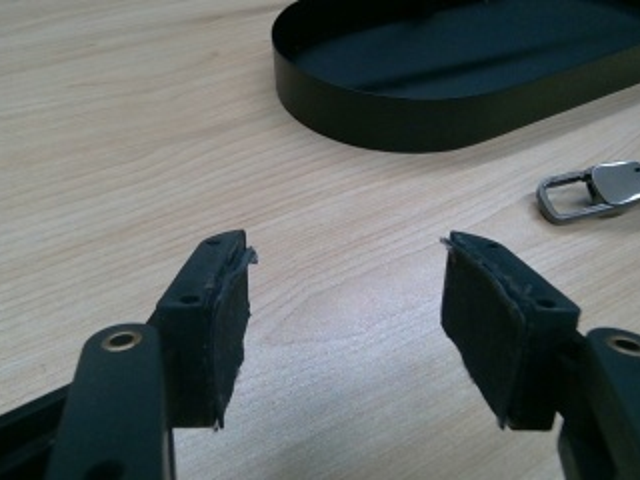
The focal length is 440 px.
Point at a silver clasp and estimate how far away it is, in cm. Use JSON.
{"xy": [619, 183], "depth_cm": 18.1}
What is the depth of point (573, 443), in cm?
6.6
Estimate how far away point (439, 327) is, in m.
0.154
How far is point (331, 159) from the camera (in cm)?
21.8
